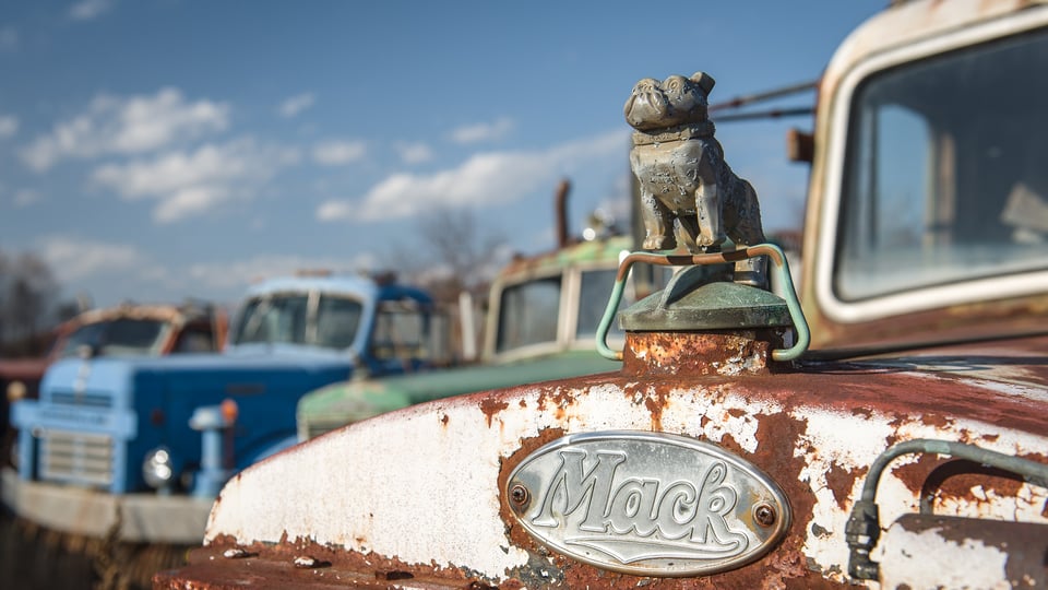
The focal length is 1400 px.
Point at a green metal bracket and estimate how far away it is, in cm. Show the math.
Location: (701, 261)
Endpoints: (611, 290), (795, 292)
Apparent size = sqrt((795 - 611)^2 + (292 - 290)^2) = 184 px
Physical size: about 9.9 cm
Depth = focal length * physical size / apparent size = 1400 * 9.9 / 184 = 75.3 cm
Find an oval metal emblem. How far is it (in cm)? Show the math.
Location: (647, 503)
Endpoints: (505, 487), (789, 518)
Apparent size = sqrt((789 - 505)^2 + (518 - 487)^2) = 286 px
Physical size: about 14.3 cm
Depth = focal length * physical size / apparent size = 1400 * 14.3 / 286 = 70.0 cm
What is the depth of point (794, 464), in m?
0.672
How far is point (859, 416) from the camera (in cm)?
66.6
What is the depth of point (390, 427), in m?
0.795
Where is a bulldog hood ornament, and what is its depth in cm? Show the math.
Location: (690, 175)
Endpoints: (646, 79), (738, 282)
Apparent size = sqrt((738 - 646)^2 + (282 - 79)^2) = 223 px
Physical size: about 12.0 cm
Depth = focal length * physical size / apparent size = 1400 * 12.0 / 223 = 75.3 cm
